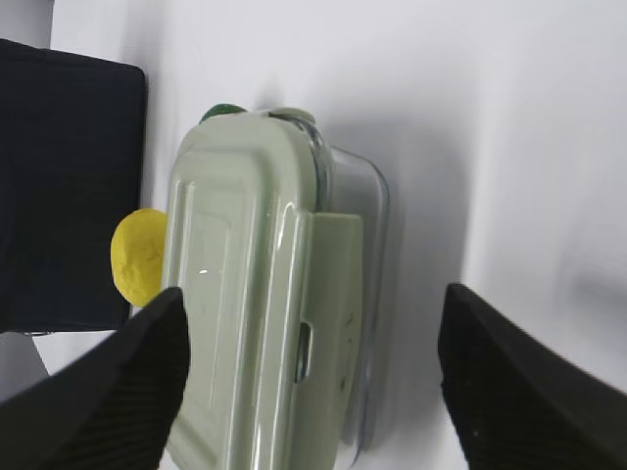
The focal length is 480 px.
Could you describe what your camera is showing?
My two dark fingertips are at the bottom of the view around a pale green case with a clear part, with a yellow object and a black box-like object to the left on a whitish surface.
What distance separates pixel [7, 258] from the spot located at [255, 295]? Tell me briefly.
Somewhere around 298 mm.
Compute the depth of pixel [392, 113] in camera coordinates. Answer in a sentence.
It's about 183 mm away.
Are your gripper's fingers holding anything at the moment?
I can't tell for certain, but my dark fingertips are on either side of a pale green case.
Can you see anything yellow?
Yes, there is a small yellow object on the left.
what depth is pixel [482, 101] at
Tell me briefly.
Looks like 150 mm.
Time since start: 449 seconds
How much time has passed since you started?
449 seconds have passed since I started.
